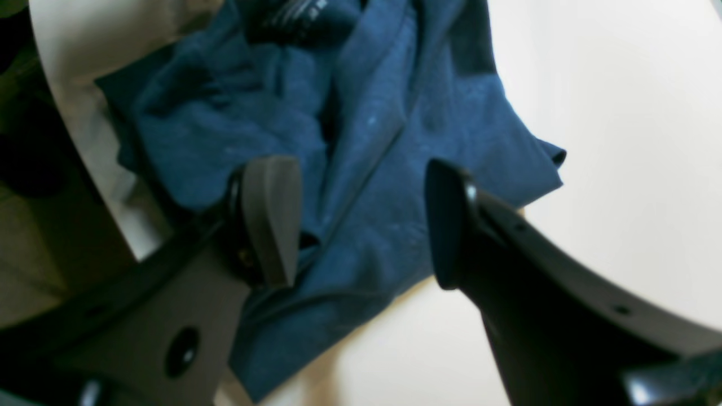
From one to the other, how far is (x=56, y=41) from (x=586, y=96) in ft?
1.217

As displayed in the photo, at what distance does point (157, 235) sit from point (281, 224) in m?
0.122

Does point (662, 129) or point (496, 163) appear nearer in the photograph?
point (496, 163)

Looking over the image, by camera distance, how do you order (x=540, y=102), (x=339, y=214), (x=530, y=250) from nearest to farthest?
(x=530, y=250) → (x=339, y=214) → (x=540, y=102)

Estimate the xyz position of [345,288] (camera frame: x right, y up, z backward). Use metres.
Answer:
(-0.008, -0.041, -0.147)

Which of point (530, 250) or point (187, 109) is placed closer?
point (530, 250)

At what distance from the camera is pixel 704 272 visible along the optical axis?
25.3 cm

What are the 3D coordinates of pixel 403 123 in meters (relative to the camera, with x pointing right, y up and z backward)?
(0.021, 0.040, -0.154)

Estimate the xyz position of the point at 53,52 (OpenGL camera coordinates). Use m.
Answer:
(-0.181, 0.088, -0.177)

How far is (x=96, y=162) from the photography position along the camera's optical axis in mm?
174

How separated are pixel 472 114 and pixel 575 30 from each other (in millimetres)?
168

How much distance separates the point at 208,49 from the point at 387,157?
0.104m

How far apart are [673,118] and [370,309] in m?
0.319

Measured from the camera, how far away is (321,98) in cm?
17.0

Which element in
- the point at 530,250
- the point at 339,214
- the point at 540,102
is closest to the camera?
the point at 530,250

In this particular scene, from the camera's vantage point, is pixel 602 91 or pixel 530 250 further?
pixel 602 91

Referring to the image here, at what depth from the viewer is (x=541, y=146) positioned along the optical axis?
0.196 metres

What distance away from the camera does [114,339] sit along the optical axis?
0.049 m

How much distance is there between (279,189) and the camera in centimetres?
9.1

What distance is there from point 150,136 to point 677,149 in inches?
15.48

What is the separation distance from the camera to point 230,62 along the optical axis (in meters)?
0.159

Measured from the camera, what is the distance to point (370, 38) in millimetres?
155

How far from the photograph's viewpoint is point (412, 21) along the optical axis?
168mm
